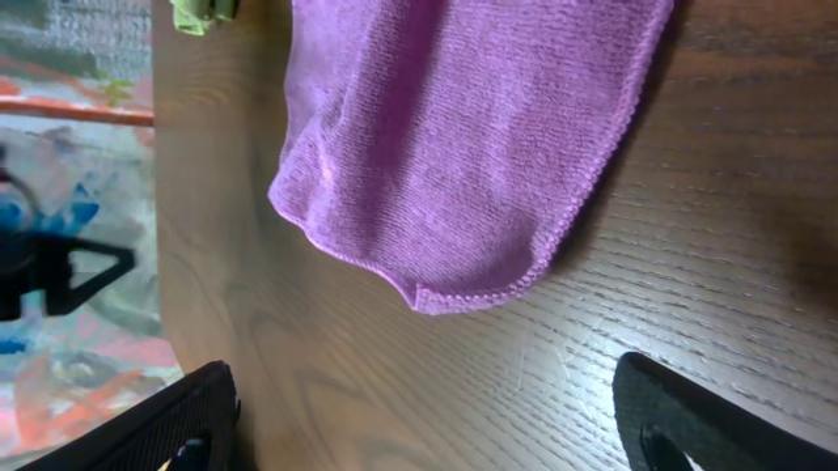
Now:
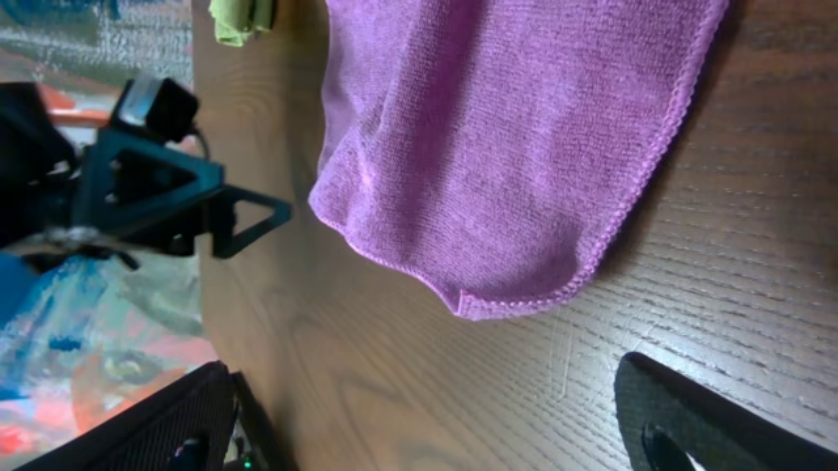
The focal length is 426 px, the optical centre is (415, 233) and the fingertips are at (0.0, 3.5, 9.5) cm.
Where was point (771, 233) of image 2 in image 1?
[711, 228]
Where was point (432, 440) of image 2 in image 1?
[393, 437]
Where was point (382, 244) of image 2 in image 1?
[343, 239]
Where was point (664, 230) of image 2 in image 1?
[614, 225]
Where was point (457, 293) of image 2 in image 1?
[415, 287]
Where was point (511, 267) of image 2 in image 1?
[469, 262]
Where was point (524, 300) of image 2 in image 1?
[479, 293]
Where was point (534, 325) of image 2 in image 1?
[491, 319]
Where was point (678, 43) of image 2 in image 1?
[627, 43]
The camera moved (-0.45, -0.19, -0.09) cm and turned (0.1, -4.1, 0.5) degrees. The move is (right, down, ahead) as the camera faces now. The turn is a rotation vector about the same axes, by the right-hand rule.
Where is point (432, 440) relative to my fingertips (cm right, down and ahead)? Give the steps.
Match in image 1: (393, 437)
Lens distortion: small
Corrected for the turn = (393, 437) rotated by (-0.1, 4.1, -0.5) degrees = (425, 438)
Disparity in x = 425 - 432 = -7 px, too small to triangulate
Depth ≈ 24.0 cm
Right of the camera = (x - centre x) · depth / focal length = (432 - 415) · 24.0 / 426 = 1.0 cm
Down from the camera = (y - centre y) · depth / focal length = (440 - 233) · 24.0 / 426 = 11.7 cm
From the fingertips = (right, down, depth) - fingertips = (1.0, 11.7, 24.0) - (0.0, 3.5, 9.5) = (1.0, 8.2, 14.5) cm
Between the fingers? no
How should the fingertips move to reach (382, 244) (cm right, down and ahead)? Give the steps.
Match in image 1: (343, 239)
Lens distortion: small
Corrected for the turn = (343, 239) rotated by (-0.1, 4.1, -0.5) degrees = (374, 240)
Disparity in x = 374 - 382 = -8 px, too small to triangulate
Depth ≈ 21.7 cm
Right of the camera = (x - centre x) · depth / focal length = (382 - 415) · 21.7 / 426 = -1.7 cm
Down from the camera = (y - centre y) · depth / focal length = (244 - 233) · 21.7 / 426 = 0.6 cm
From the fingertips = (right, down, depth) - fingertips = (-1.7, 0.6, 21.7) - (0.0, 3.5, 9.5) = (-1.7, -2.9, 12.2) cm
Between the fingers? no
